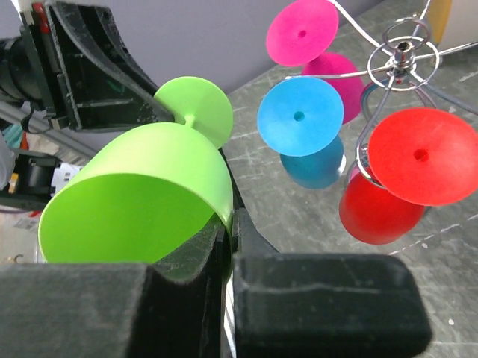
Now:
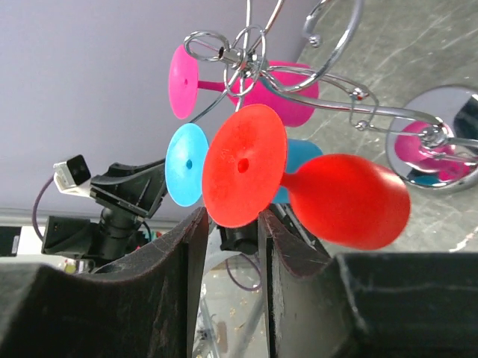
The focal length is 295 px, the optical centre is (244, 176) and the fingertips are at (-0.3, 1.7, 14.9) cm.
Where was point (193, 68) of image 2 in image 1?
[330, 28]
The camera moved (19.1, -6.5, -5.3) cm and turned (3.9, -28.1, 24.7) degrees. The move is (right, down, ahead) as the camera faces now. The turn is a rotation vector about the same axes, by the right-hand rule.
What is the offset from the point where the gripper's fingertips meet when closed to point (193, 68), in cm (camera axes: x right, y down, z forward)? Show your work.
Same point in image 1: (330, 28)
Lens distortion: small
Without the rotation = (330, 28) rotated by (-3.9, 28.1, -24.7) degrees = (424, -41)
Shift in x = 424 - 193 = 231 px
Pixels from centre = 424 - 244 = 180 px
Depth = (focal length · move right - pixels from centre · move ahead) / shift = (295 · 19.1 - 180 · (-5.3)) / 231 = (5634.5 - (-954)) / 231 = 6588.5 / 231 = 28.5 cm
Right of the camera ≈ -5.0 cm
Down from the camera ≈ -10.6 cm
Offset = (right, down, depth) - fingertips = (-5.0, -10.6, 28.5) - (-0.3, 1.7, 14.9) = (-4.7, -12.3, 13.6) cm
Is that point where the fingertips would close? no
